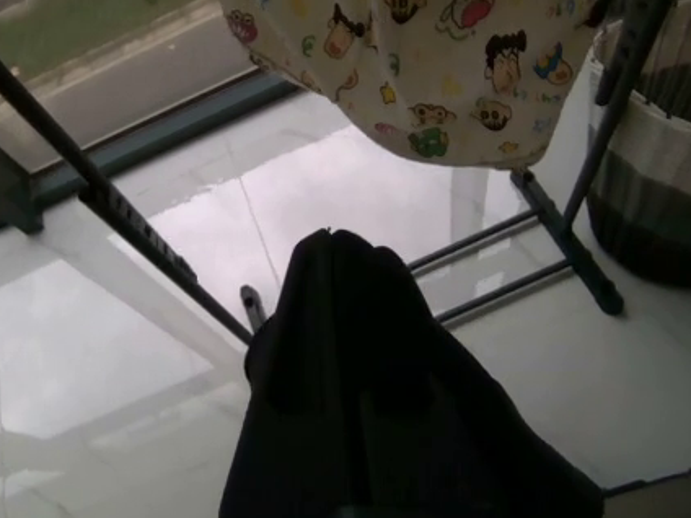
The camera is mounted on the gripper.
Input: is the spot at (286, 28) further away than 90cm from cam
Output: No
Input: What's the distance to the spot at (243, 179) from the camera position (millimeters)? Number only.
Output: 1462
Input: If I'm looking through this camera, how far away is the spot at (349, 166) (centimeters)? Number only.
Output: 143.1
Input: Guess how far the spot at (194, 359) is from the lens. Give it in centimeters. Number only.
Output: 126.3
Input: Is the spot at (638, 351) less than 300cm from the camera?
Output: Yes
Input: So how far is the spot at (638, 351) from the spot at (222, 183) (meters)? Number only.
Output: 1.069
